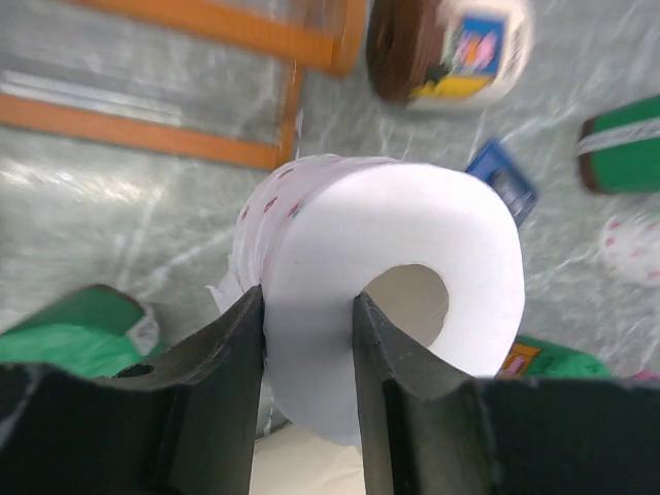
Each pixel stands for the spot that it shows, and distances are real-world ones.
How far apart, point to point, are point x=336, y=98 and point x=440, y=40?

Around 4.6 inches.

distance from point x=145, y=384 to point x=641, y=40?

I'd say 28.4 inches.

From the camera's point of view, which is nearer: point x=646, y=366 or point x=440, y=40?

point x=440, y=40

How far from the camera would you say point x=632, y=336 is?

Somewhere near 22.4 inches.

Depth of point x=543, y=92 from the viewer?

Roughly 19.2 inches.

